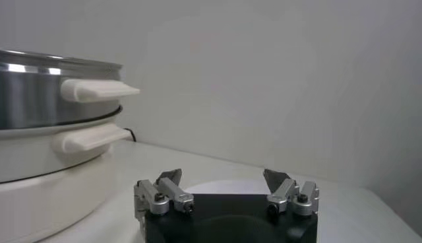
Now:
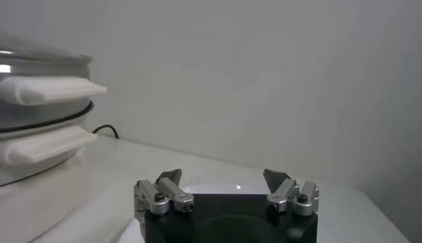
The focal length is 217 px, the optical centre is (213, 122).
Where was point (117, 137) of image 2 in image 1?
[135, 140]
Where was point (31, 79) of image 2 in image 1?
[84, 80]
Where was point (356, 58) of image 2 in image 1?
[359, 64]
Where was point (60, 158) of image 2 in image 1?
[97, 152]
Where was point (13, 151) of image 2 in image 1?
[69, 141]
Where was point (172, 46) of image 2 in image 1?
[187, 55]
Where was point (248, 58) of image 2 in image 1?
[259, 65]
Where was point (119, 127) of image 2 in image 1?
[137, 130]
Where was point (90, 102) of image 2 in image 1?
[119, 104]
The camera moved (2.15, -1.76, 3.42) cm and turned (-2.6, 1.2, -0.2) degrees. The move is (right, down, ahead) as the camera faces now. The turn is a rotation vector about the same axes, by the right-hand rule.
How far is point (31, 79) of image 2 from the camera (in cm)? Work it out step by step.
Match in image 1: (84, 80)
Lens distortion: small
Corrected for the turn = (84, 80) rotated by (2.6, -1.2, 0.2) degrees = (77, 69)
Parallax in x = 77 - 31 = 46 px
Pixels from centre = 77 - 213 = -136 px
Depth = (focal length × move right - pixels from centre × move ahead) / parallax = (217 × 2.15 - (-136) × 3.42) / 46 = (466.55 - (-465.12)) / 46 = 931.67 / 46 = 20.3 cm
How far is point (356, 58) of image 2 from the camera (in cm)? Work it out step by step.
Match in image 1: (359, 64)
Lens distortion: small
Corrected for the turn = (359, 64) rotated by (2.6, -1.2, 0.2) degrees = (355, 55)
Parallax in y = 55 - 58 = -3 px, too small to triangulate
Depth ≈ 45.1 cm
